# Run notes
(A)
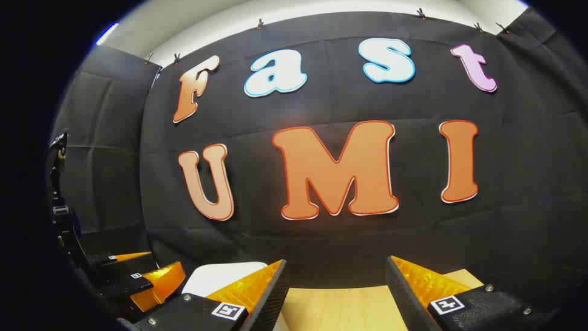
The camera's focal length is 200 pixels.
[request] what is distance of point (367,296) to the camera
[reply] Approx. 59.4 cm.
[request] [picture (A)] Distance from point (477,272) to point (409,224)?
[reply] Approx. 63.1 cm.
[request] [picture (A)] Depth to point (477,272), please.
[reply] Approx. 49.7 cm.
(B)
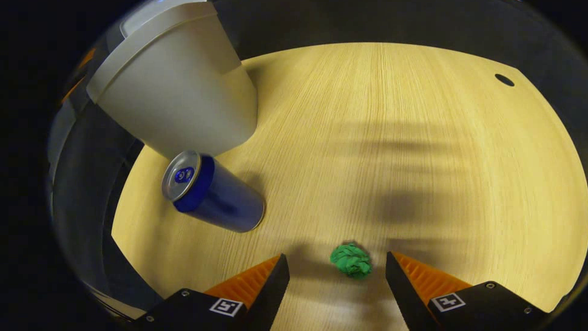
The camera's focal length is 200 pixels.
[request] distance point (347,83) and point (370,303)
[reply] Approx. 36.3 cm.
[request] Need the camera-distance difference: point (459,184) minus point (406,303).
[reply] Approx. 8.5 cm.
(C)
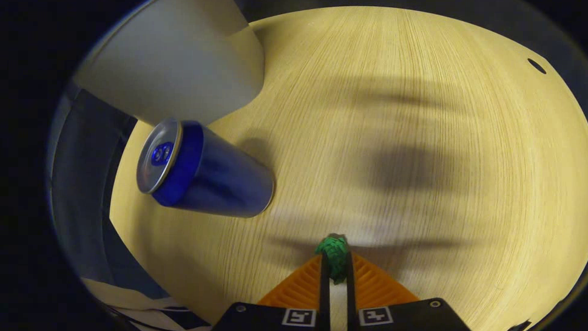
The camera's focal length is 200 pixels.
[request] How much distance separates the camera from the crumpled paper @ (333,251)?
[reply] Approx. 13.1 cm.
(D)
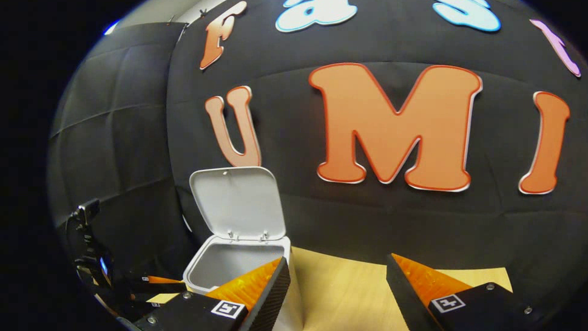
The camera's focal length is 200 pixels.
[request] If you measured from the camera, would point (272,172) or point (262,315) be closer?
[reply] Point (262,315).
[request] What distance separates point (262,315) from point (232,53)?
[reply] Approx. 74.5 cm.
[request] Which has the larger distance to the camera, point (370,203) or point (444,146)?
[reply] Point (370,203).
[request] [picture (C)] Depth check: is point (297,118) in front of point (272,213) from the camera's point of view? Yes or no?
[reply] No.
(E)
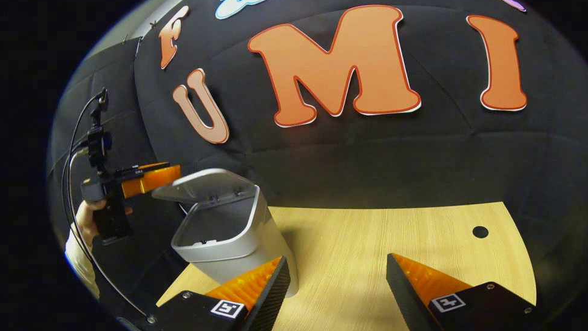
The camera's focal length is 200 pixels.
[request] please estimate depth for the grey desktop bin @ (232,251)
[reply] Approx. 34.6 cm.
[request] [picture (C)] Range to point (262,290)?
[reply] Approx. 15.5 cm.
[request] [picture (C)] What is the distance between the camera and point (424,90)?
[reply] Approx. 16.3 cm.
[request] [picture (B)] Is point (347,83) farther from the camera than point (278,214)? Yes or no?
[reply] Yes.
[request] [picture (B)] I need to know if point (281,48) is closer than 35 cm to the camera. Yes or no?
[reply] No.
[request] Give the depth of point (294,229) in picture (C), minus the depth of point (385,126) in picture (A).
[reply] -41.0 cm.
